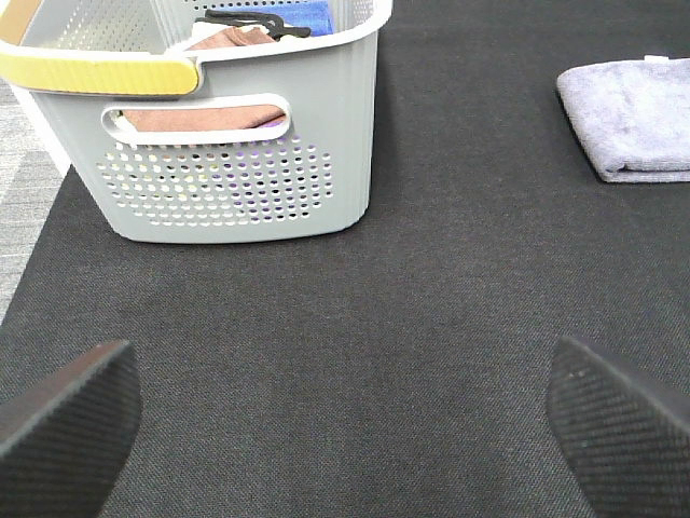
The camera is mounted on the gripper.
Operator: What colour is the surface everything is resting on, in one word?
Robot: Black
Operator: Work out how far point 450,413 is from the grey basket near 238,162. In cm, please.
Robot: 22.0
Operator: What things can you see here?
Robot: There is a plastic basket with cloths in it, a folded towel, a dark cloth-like surface and two gripper fingers.
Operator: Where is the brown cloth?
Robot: In the basket
